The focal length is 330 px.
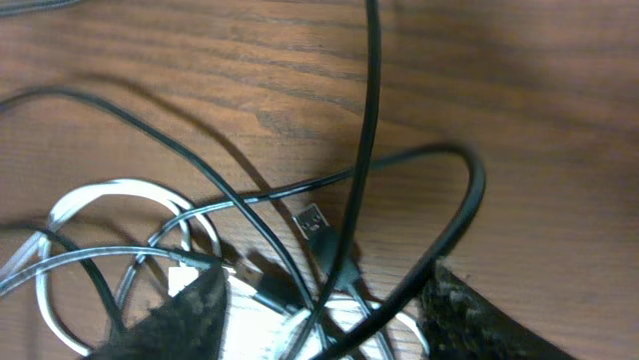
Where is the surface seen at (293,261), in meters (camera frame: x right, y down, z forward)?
(-0.012, 0.040, 0.158)

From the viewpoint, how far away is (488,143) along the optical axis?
0.15 metres

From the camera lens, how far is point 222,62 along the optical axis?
0.17 metres

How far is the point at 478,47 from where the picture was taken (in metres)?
0.16

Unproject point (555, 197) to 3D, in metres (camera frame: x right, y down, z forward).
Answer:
(0.111, 0.009, 0.150)

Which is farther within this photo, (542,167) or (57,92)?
(57,92)

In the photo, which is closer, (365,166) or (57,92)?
(365,166)

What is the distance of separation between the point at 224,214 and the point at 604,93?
0.634ft

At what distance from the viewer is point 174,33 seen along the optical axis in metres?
0.18

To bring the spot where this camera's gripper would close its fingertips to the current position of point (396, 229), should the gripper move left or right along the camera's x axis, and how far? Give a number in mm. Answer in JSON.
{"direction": "right", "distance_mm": 39}

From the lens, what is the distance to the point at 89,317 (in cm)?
16.9

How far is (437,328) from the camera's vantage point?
0.236 feet

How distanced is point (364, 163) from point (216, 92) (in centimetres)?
8.8

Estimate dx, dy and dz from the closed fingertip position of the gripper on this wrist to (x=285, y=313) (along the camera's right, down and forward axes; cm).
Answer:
(-1.5, 3.1, 6.3)

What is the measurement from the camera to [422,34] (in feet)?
0.54

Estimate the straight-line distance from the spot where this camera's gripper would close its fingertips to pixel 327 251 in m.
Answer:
0.06

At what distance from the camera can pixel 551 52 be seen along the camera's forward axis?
156 mm

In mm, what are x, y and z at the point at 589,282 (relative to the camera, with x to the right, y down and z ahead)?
(123, 47, 145)

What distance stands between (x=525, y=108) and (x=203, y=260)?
0.574ft

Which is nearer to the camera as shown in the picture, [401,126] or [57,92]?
[401,126]

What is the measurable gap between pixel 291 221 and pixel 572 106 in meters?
0.15

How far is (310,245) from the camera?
0.16 metres

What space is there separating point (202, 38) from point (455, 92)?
137 mm

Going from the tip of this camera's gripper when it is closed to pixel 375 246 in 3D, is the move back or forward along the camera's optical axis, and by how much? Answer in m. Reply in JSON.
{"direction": "forward", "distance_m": 0.062}

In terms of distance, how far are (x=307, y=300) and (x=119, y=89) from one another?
0.504 ft
